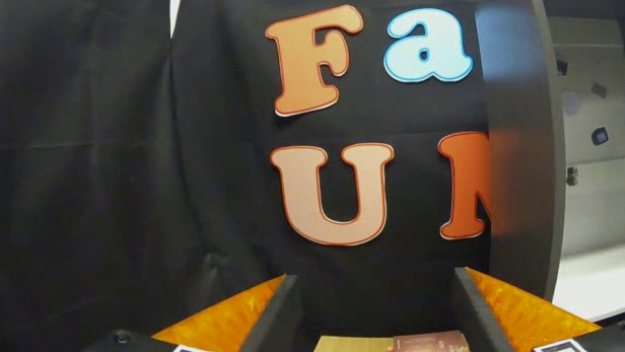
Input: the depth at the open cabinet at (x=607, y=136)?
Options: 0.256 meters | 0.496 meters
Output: 0.496 meters
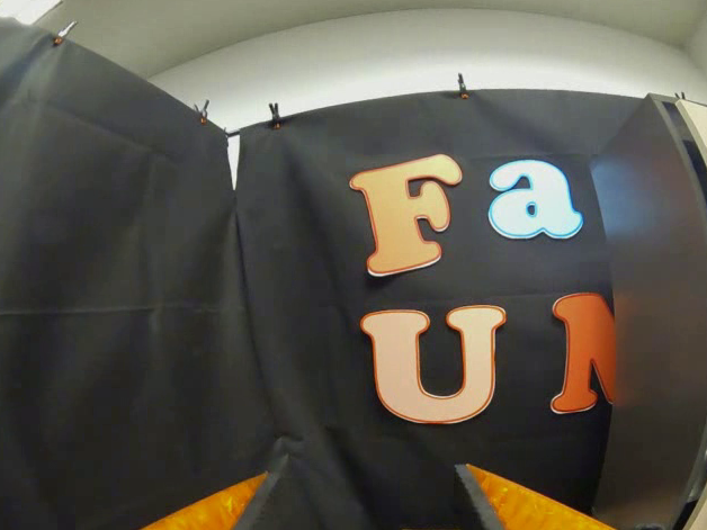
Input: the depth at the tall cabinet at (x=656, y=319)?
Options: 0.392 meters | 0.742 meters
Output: 0.392 meters
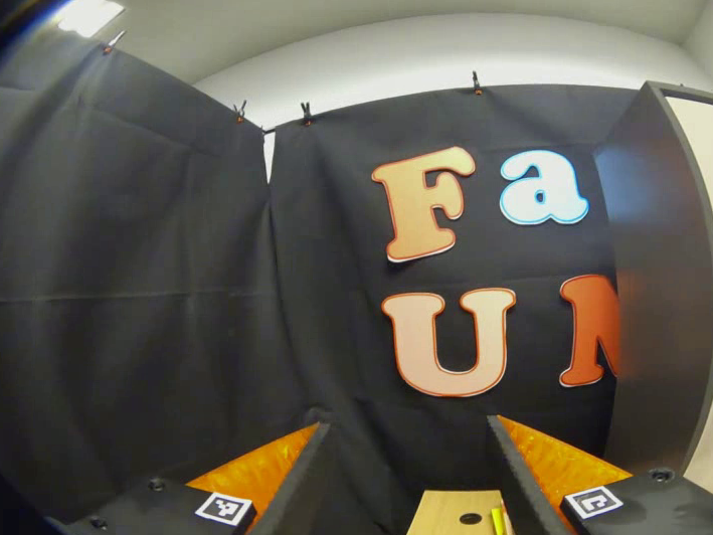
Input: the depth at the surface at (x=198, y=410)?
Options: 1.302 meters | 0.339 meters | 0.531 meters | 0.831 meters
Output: 0.531 meters
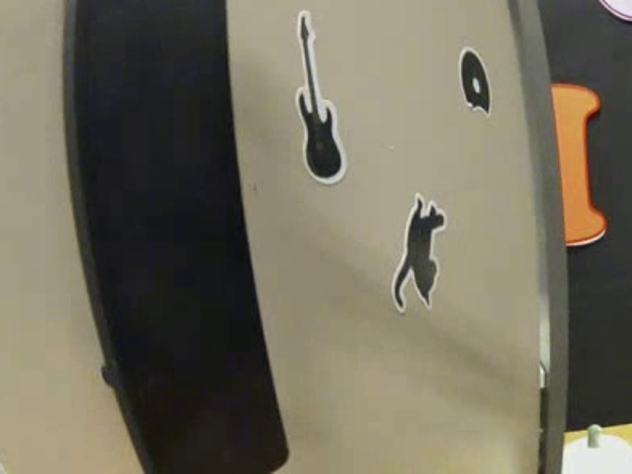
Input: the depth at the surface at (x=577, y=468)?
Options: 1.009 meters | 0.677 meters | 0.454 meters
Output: 0.454 meters
